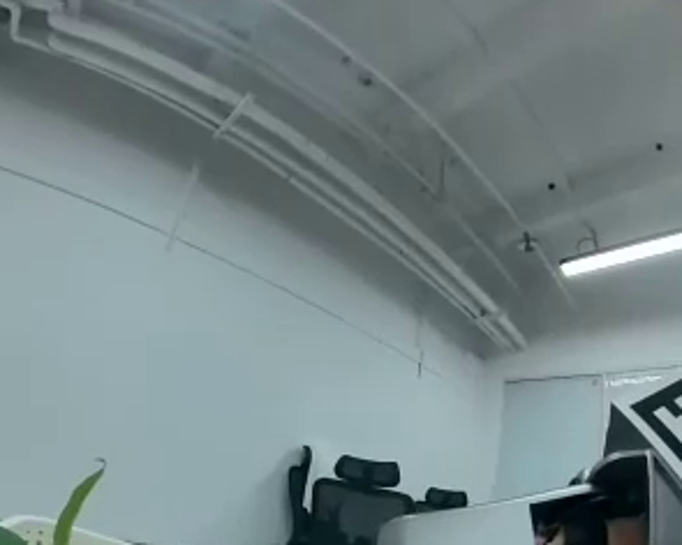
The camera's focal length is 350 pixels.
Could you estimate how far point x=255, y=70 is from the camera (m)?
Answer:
Its depth is about 2.063 metres.
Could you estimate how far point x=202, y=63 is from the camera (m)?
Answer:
Its depth is about 2.266 metres.
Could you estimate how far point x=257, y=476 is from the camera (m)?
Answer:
Its depth is about 1.738 metres.
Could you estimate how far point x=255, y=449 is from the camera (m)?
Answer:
Its depth is about 1.789 metres.
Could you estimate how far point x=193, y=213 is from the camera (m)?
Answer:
Its depth is about 2.033 metres.
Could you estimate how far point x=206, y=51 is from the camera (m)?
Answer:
Its depth is about 2.295 metres.
